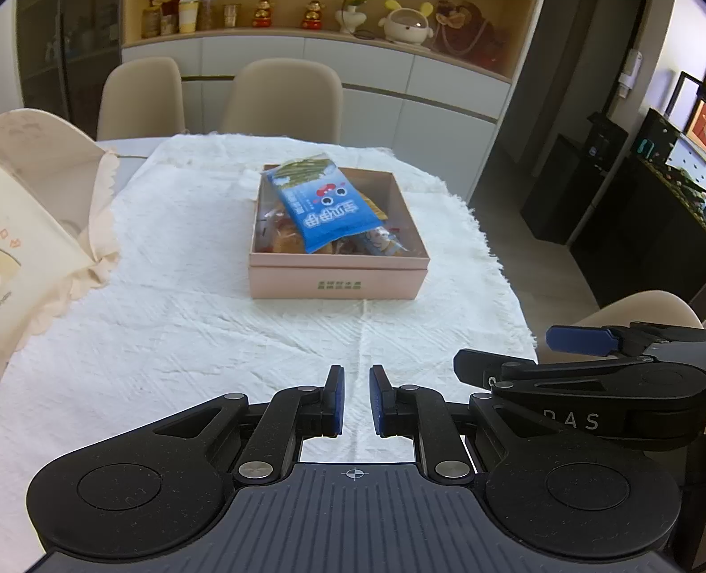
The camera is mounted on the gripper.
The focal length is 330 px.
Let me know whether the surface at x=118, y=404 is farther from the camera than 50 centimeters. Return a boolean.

False

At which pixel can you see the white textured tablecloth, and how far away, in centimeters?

x=210, y=310, 35 centimeters

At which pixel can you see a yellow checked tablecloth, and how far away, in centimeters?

I can't spot any yellow checked tablecloth.

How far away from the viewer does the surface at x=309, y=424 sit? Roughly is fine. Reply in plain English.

The surface at x=309, y=424 is at a depth of 9 centimeters.

